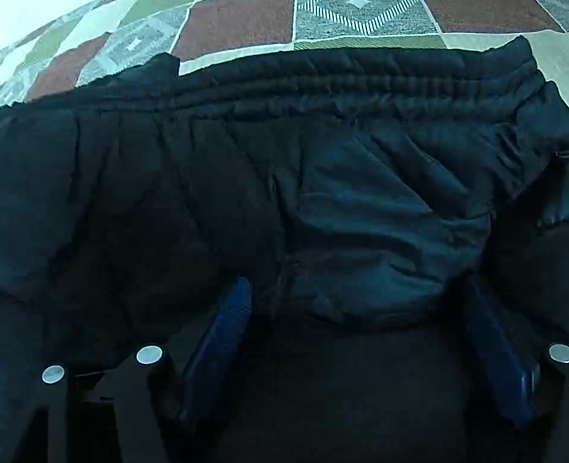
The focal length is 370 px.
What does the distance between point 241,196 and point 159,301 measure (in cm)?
4.6

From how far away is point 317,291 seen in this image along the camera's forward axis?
113 millimetres

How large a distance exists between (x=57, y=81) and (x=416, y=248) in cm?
37.7

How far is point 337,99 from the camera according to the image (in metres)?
0.128

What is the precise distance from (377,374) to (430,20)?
0.233 metres

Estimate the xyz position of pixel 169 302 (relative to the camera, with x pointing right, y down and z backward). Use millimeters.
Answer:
(-39, 24, -118)

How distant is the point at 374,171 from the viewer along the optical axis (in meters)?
0.116

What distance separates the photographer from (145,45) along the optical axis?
0.930ft

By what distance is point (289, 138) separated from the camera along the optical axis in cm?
12.8

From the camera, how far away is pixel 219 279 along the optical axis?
0.394 feet

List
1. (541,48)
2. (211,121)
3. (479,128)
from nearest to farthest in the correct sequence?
1. (479,128)
2. (211,121)
3. (541,48)

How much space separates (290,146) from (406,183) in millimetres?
42

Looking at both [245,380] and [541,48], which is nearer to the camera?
[245,380]

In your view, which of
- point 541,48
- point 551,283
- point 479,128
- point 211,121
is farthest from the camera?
point 541,48

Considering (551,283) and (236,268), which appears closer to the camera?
(551,283)

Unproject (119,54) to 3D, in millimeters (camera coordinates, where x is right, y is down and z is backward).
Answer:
(-163, -155, -291)

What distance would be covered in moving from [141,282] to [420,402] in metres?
0.097

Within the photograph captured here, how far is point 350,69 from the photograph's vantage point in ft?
0.418

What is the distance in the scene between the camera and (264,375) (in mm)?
104

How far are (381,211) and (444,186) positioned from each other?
0.023 meters

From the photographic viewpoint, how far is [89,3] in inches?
17.83

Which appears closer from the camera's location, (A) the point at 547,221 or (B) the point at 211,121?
(A) the point at 547,221

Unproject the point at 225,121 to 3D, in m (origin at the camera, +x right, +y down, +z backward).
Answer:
(-0.024, -0.043, -0.140)
